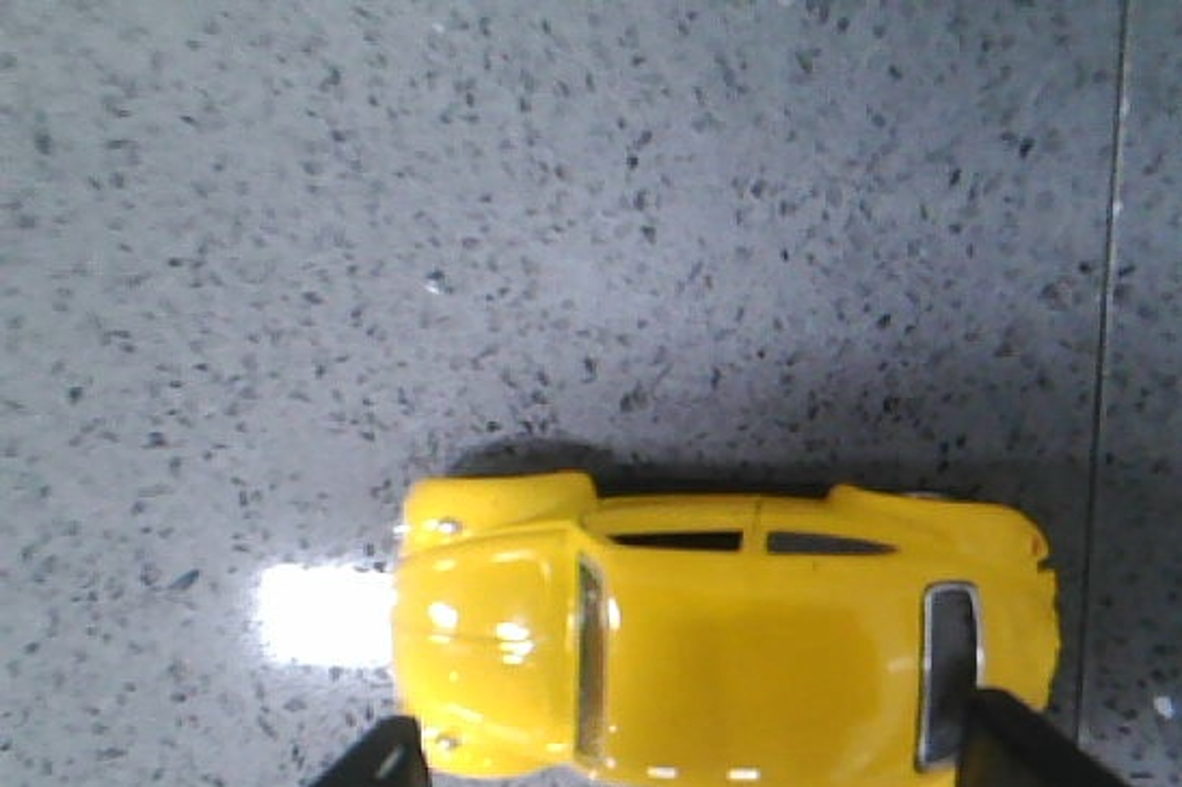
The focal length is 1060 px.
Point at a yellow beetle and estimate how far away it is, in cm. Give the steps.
Location: (683, 643)
Edges: (393, 621), (1056, 654)
Span in the image = sqrt((1056 - 393)^2 + (654 - 621)^2) = 664 px
True span: about 10.2 cm
Depth = focal length * true span / span in the image = 1060 * 10.2 / 664 = 16.3 cm
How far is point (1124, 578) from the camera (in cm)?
17.7
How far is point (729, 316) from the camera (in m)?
0.177
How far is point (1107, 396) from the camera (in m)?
0.174
